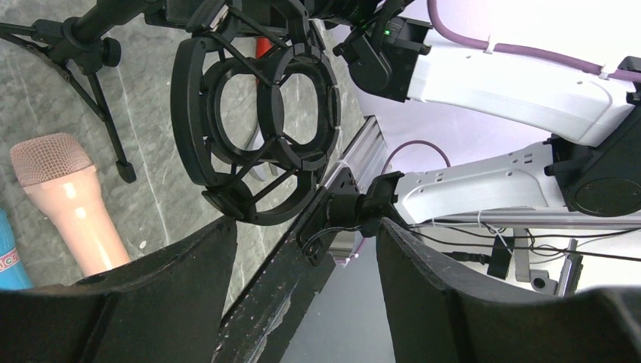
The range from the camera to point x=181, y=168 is 36 centimetres.
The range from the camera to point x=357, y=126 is 70 centimetres.
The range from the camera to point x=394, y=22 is 31 centimetres.
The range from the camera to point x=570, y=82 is 28 centimetres.
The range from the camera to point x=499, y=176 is 38 centimetres.
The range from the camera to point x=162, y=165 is 34 centimetres.
